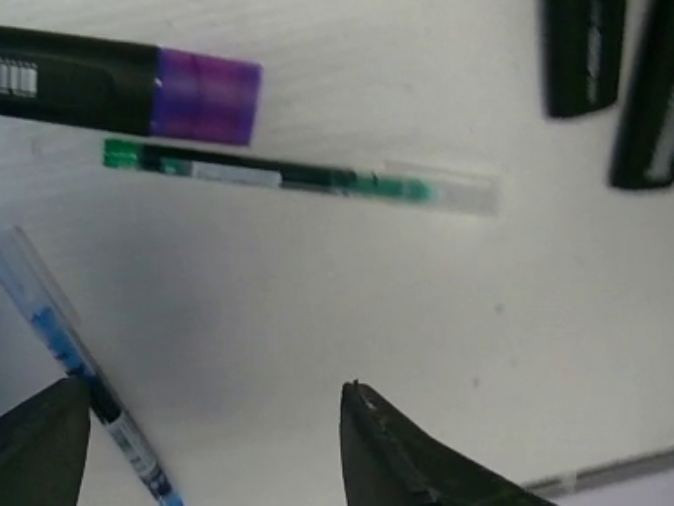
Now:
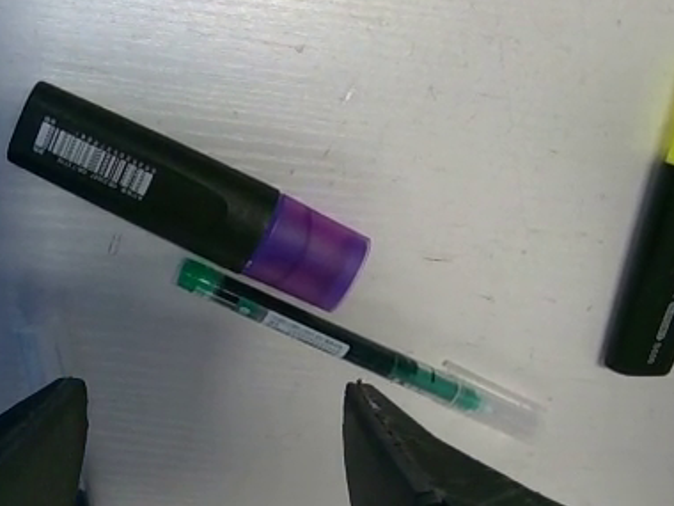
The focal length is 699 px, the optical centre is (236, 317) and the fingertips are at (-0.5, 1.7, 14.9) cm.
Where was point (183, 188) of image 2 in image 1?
[67, 74]
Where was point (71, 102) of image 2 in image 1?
out of view
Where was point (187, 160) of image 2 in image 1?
[60, 46]
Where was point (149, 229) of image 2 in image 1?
[56, 122]
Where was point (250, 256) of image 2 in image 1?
[151, 117]
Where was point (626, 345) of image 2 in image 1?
[566, 91]
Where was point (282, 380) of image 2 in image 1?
[236, 224]
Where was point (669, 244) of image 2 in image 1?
out of view
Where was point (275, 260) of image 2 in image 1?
[176, 113]
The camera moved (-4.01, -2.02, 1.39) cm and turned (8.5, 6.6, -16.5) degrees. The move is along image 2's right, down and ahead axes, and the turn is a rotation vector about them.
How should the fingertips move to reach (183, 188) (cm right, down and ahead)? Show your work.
Match in image 1: (67, 74)
Lens distortion: small
With the camera's turn undone = (67, 74) rotated by (-8.5, -6.6, 16.5) degrees = (51, 131)
Disparity in x = 51 - 183 = -132 px
Pixels from centre = 51 - 236 = -185 px
Depth = (focal length × move right - pixels from centre × move ahead) / disparity = (699 × (-4.01) - (-185) × 1.39) / (-132) = (-2802.99 - (-257.15)) / (-132) = -2545.84 / (-132) = 19.3 cm
Right of the camera = (x - centre x) × depth / focal length = (183 - 236) × 19.3 / 699 = -1.5 cm
Down from the camera = (y - centre y) × depth / focal length = (188 - 317) × 19.3 / 699 = -3.6 cm
Offset = (right, down, depth) - fingertips = (-1.5, -3.6, 19.3) - (-0.5, 1.7, 14.9) = (-1.0, -5.3, 4.4) cm
Between the fingers? no
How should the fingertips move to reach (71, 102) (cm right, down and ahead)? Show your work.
Match in image 1: out of view, so can't triangulate
Depth by eye ≈ 18.7 cm
Right of the camera = (x - centre x) × depth / focal length = (71 - 236) × 18.7 / 699 = -4.4 cm
Down from the camera = (y - centre y) × depth / focal length = (102 - 317) × 18.7 / 699 = -5.8 cm
Offset = (right, down, depth) - fingertips = (-4.4, -5.8, 18.7) - (-0.5, 1.7, 14.9) = (-3.9, -7.5, 3.8) cm
Between the fingers? no
